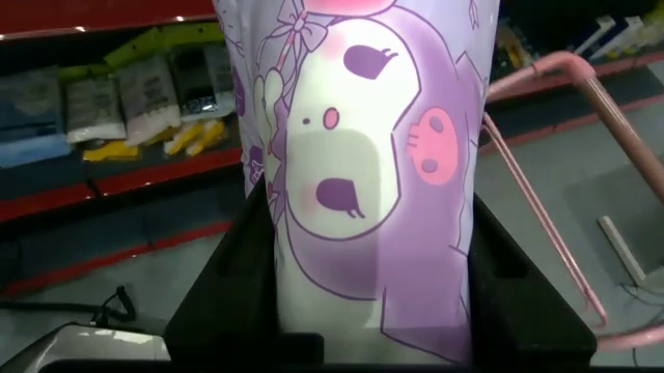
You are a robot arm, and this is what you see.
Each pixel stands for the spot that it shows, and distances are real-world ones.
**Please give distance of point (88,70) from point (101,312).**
Approx. 719 mm

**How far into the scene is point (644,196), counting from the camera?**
Approx. 1685 mm

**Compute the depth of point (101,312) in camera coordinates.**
Approx. 1033 mm

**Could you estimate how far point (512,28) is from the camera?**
Approx. 1085 mm

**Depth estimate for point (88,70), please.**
Approx. 731 mm

